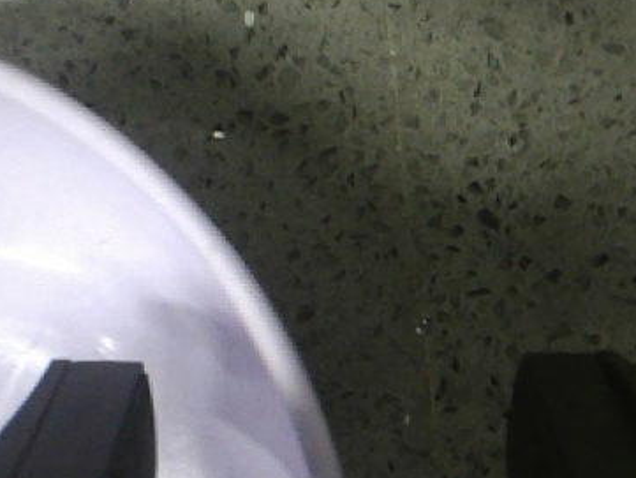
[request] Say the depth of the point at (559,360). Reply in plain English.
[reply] From the viewpoint of this photo, the point at (559,360) is 10.7 centimeters away.
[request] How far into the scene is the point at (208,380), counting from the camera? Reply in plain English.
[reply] The point at (208,380) has a depth from the camera of 12.9 centimeters.
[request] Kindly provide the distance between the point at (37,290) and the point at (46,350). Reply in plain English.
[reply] The actual distance between the point at (37,290) and the point at (46,350) is close to 1.0 centimeters.
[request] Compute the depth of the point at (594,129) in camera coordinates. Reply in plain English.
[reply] Measured from the camera, the point at (594,129) is 14.1 centimeters away.
